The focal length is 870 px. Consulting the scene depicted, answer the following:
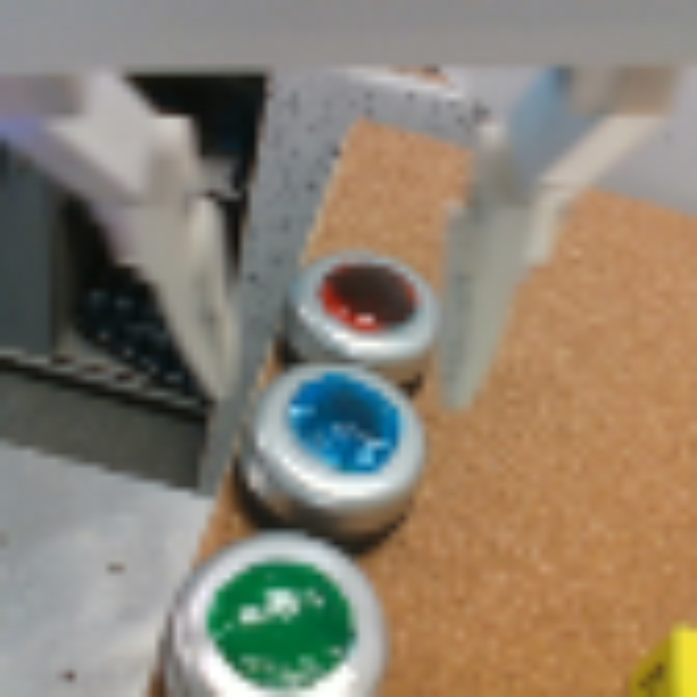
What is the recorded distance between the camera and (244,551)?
0.28m

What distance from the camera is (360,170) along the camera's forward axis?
51.4 centimetres

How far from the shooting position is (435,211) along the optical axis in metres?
0.50

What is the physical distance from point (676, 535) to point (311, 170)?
0.93 meters

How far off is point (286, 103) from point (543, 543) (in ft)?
2.99

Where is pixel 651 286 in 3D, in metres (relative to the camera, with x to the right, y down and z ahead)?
(0.166, -0.036, 0.495)

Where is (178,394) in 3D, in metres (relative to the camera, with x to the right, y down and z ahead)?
(-0.419, 0.104, 2.057)

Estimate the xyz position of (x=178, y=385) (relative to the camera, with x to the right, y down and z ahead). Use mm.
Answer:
(-419, 85, 2053)

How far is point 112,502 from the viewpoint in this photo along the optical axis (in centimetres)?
84.1

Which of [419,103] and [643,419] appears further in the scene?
[419,103]

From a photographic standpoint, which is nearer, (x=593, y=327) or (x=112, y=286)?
(x=593, y=327)

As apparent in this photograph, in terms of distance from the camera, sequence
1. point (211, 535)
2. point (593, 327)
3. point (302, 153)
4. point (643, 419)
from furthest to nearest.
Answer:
1. point (302, 153)
2. point (593, 327)
3. point (643, 419)
4. point (211, 535)

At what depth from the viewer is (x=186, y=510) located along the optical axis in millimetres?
853

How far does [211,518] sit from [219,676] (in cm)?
8.2

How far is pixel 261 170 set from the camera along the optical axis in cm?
123.1

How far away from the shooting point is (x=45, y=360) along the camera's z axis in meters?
1.96

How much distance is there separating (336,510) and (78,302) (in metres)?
1.84

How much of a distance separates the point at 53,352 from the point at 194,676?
5.939 ft

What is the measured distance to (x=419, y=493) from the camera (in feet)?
1.18

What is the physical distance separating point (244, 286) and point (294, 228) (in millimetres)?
161

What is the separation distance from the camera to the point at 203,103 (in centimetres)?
181.9

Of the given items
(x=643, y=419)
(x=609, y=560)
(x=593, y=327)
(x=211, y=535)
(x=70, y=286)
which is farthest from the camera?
(x=70, y=286)

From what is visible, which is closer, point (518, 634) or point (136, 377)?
point (518, 634)
